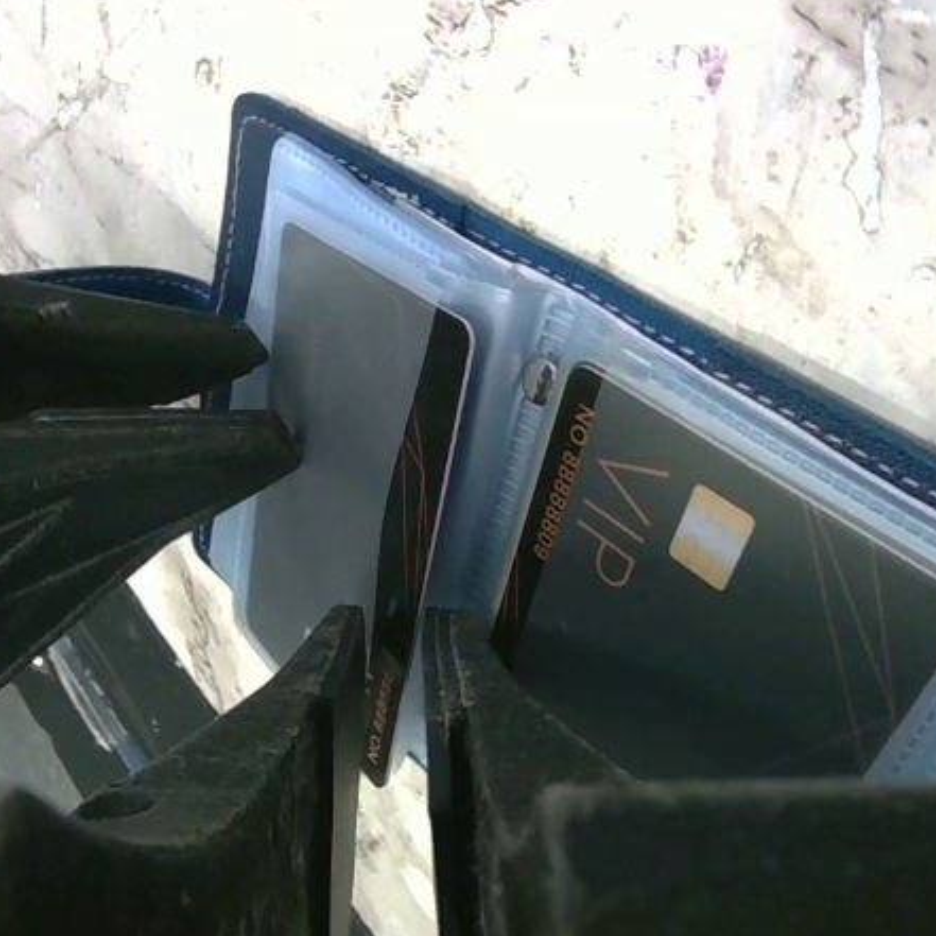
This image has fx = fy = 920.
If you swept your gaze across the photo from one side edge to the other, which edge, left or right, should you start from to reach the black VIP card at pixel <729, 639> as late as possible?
left

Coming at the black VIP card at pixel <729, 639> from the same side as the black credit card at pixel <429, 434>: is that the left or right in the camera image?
left

